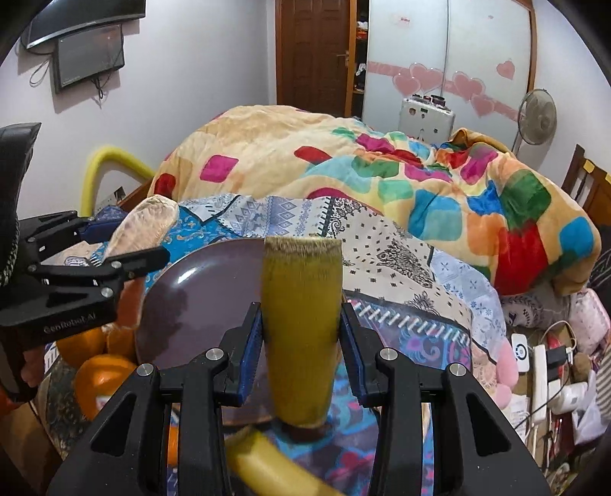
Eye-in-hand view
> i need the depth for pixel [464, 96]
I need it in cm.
116.8 cm
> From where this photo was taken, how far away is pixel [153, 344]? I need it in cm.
17.1 cm
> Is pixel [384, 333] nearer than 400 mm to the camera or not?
yes
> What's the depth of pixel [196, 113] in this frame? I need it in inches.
56.0 in
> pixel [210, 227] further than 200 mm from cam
yes
